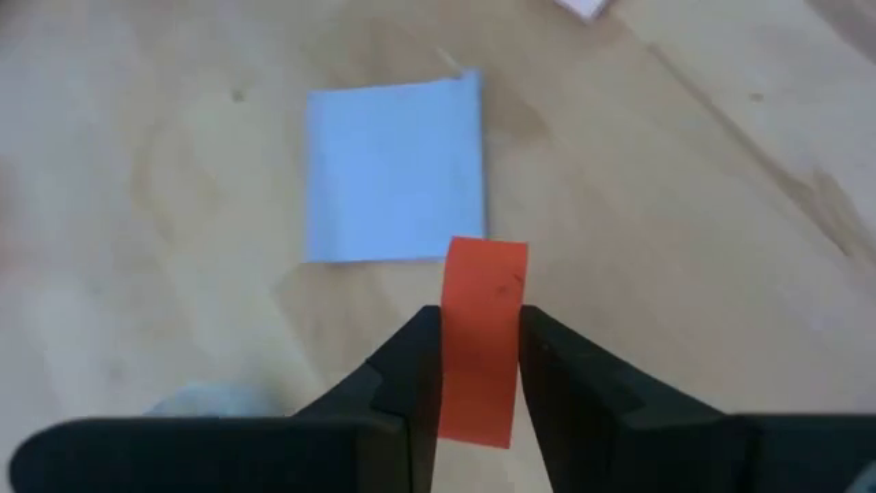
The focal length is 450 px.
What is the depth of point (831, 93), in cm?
15.0
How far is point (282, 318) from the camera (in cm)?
20.1
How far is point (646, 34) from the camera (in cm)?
16.9
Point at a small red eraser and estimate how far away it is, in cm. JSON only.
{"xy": [482, 336], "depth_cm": 10.1}
